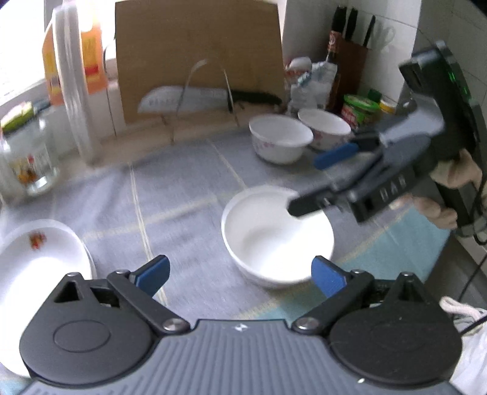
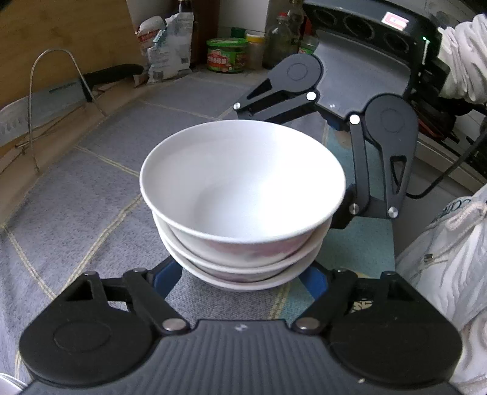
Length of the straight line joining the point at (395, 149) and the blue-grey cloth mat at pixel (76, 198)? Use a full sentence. The distance from the point at (395, 149) to the blue-grey cloth mat at pixel (76, 198) is 29.2 cm.
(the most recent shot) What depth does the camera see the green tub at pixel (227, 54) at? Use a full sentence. The estimated depth of the green tub at pixel (227, 54) from the camera is 44.0 cm.
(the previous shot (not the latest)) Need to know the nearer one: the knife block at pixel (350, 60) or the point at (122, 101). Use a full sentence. Comparing the knife block at pixel (350, 60) and the point at (122, 101), the smaller distance from the camera belongs to the point at (122, 101).
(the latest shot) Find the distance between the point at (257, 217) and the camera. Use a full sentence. From the lens, the point at (257, 217) is about 15.0 cm away.
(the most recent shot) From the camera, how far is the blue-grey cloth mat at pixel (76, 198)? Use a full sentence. The photo places the blue-grey cloth mat at pixel (76, 198) at a depth of 19.7 cm.
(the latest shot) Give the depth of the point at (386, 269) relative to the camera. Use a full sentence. From where the picture was taken, the point at (386, 269) is about 18.3 cm away.
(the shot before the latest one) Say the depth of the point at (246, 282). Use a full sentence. The point at (246, 282) is at a depth of 22.3 cm.
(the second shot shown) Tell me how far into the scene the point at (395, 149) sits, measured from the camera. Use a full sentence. The camera sees the point at (395, 149) at a depth of 12.0 cm.
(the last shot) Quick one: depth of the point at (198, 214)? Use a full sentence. The point at (198, 214) is at a depth of 14.6 cm.
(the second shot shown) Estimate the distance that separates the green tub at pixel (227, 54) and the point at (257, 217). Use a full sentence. The vector from the green tub at pixel (227, 54) to the point at (257, 217) has a length of 45.8 cm.
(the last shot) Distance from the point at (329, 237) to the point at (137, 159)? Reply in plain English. Straight-line distance, the point at (137, 159) to the point at (329, 237): 22.7 cm.
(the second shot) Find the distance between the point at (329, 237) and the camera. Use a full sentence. From the lens, the point at (329, 237) is about 20.2 cm away.
